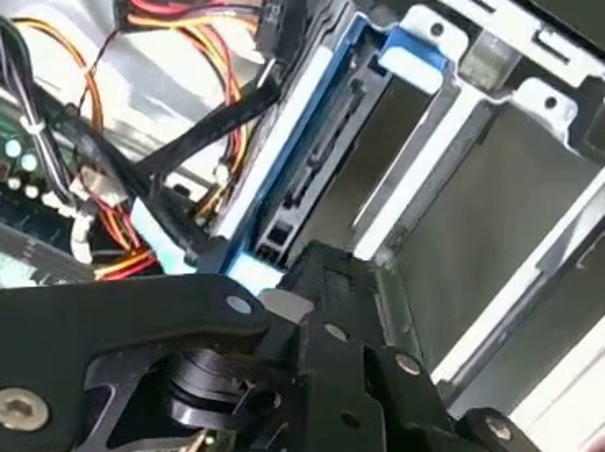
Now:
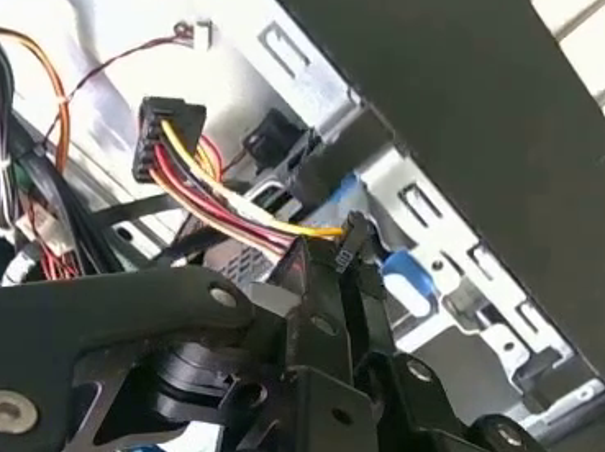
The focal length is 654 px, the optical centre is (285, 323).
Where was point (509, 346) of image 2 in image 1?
[550, 103]
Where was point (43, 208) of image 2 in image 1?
[91, 169]
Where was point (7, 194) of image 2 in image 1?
[54, 162]
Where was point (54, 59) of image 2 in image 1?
[68, 35]
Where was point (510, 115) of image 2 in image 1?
out of view
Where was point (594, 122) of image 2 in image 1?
out of view
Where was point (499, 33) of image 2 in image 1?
out of view
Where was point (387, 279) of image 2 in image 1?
[387, 60]
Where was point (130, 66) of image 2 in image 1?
hidden
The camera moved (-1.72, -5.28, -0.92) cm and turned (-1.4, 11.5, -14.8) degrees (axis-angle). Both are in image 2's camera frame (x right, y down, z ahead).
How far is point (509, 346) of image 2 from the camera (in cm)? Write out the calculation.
In image 1: (550, 103)
Lens distortion: small
With the camera's turn undone = (550, 103) rotated by (1.4, -11.5, 14.8) degrees = (455, 155)
Disparity in y = 155 − 346 = -191 px
Pixels from centre = 155 − 323 = -168 px
Depth = (focal length × move down − pixels from centre × move ahead) / disparity = (654 × (-5.28) − (-168) × (-0.92)) / (-191) = (-3453.12 − 154.56) / (-191) = -3607.68 / (-191) = 18.9 cm
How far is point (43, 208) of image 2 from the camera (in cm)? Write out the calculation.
In image 1: (91, 169)
Lens distortion: small
With the camera's turn undone = (91, 169) rotated by (1.4, -11.5, 14.8) degrees = (-9, 73)
Disparity in y = 73 − 208 = -135 px
Pixels from centre = 73 − 323 = -250 px
Depth = (focal length × move down − pixels from centre × move ahead) / disparity = (654 × (-5.28) − (-250) × (-0.92)) / (-135) = (-3453.12 − 230) / (-135) = -3683.12 / (-135) = 27.3 cm
